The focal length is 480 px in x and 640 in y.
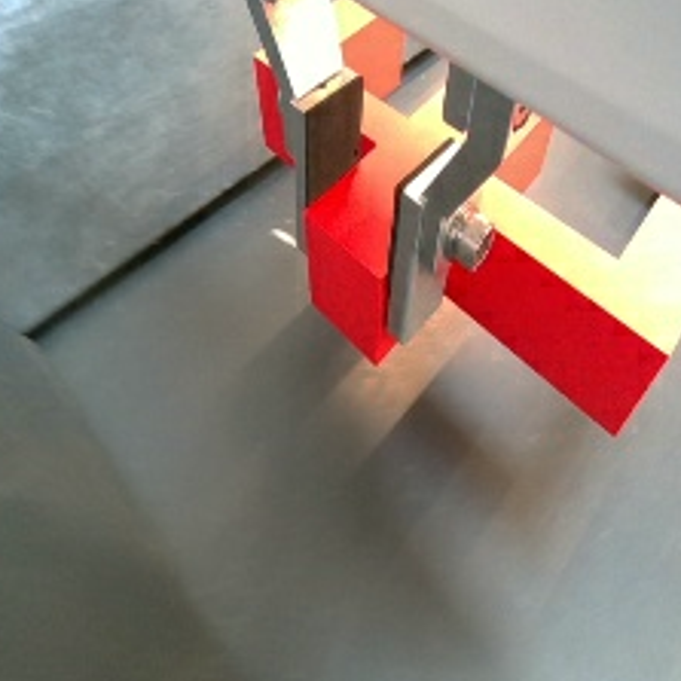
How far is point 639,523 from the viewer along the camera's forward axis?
7.01 inches

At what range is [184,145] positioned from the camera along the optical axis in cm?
25.5

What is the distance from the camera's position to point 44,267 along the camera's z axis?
0.726 ft

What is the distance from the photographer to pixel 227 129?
267 millimetres

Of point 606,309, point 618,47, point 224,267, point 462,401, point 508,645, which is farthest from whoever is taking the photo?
point 224,267

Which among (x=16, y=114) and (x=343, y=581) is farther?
(x=16, y=114)

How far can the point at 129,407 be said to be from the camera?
0.666 ft

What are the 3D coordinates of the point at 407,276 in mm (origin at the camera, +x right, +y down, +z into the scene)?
(18, -13, 128)

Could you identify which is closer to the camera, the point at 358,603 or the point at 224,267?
the point at 358,603

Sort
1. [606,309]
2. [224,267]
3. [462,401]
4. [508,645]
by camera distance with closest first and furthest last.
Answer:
[606,309] < [508,645] < [462,401] < [224,267]

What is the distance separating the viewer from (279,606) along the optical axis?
0.534 ft

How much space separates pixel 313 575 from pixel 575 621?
0.09 m

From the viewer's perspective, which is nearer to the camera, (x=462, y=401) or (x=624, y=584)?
(x=624, y=584)

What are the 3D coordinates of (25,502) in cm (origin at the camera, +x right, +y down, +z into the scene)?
(-9.8, 3.8, 14.5)

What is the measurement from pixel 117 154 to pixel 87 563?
0.520 ft

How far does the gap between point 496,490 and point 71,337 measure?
7.73 inches

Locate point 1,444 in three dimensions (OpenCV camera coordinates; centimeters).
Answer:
(-11.4, 2.6, 15.7)

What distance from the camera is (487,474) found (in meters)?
0.19

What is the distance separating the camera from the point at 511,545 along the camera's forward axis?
17.4 cm

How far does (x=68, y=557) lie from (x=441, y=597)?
121mm

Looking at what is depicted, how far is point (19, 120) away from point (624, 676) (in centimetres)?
29.5

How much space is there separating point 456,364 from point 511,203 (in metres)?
0.08

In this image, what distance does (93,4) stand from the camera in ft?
0.78
